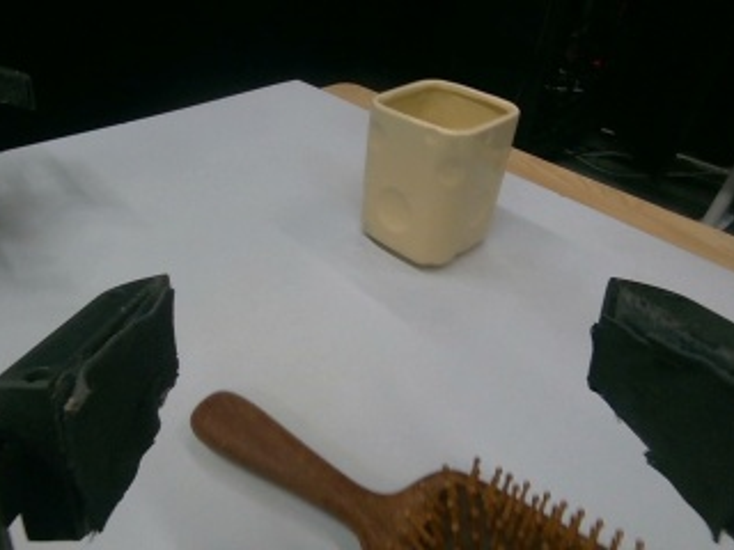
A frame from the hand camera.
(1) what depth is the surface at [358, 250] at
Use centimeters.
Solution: 38.6 centimetres.
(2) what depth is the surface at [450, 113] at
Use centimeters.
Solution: 38.0 centimetres.
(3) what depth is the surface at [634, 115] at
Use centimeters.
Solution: 176.5 centimetres.
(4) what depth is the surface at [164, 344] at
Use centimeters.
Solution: 8.4 centimetres.
